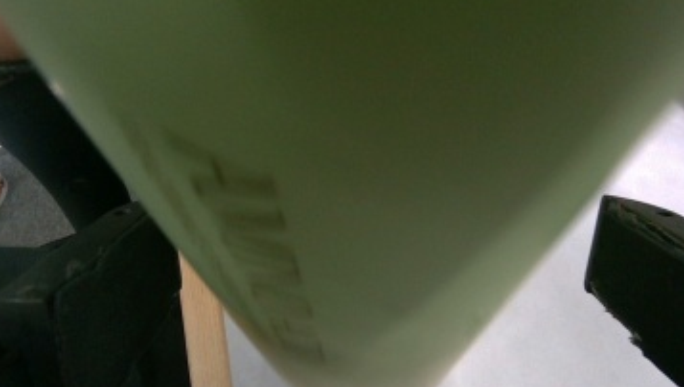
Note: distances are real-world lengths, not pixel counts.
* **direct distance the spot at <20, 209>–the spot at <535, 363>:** 1238 millimetres
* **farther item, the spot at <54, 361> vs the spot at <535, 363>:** the spot at <535, 363>
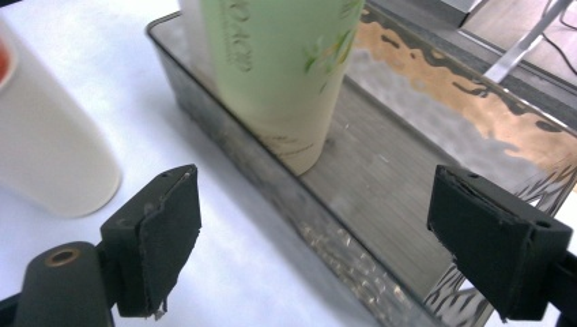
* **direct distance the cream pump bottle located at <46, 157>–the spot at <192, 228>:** 130 millimetres
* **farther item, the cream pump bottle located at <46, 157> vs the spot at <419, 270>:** the spot at <419, 270>
